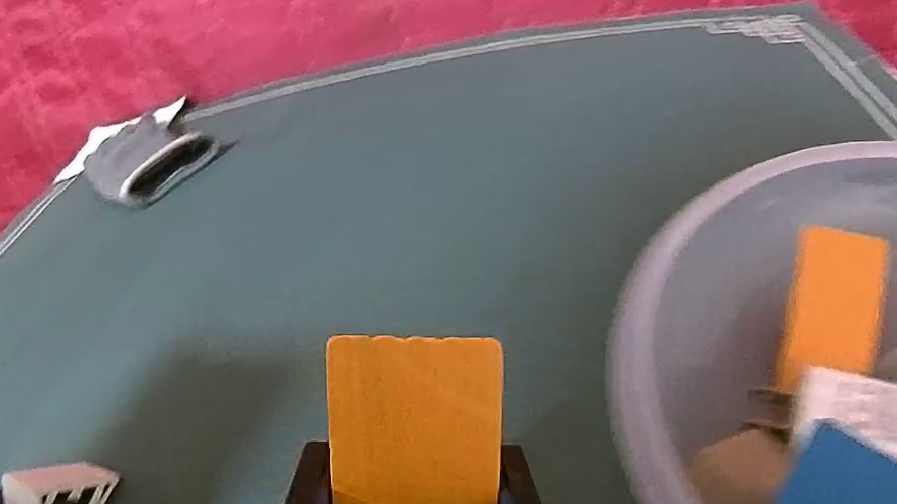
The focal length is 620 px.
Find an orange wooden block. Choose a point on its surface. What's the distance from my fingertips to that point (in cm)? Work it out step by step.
Where the fingertips would meet: at (413, 470), depth ≈ 12.9 cm
Orange wooden block: at (415, 409), depth ≈ 10.2 cm
Ahead = object depth − fingertip depth = 10.2 − 12.9 = -2.7 cm
Right of the fingertips ≈ 0.0 cm
Down from the fingertips ≈ -1.8 cm
Straight-line distance = √(ahead² + right² + down²) = √((-2.7)² + 0.0² + (-1.8)²) = 3.2 cm
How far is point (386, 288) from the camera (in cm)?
27.7
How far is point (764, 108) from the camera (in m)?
0.31
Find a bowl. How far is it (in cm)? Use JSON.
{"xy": [700, 295], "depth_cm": 19.2}
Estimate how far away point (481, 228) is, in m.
0.29
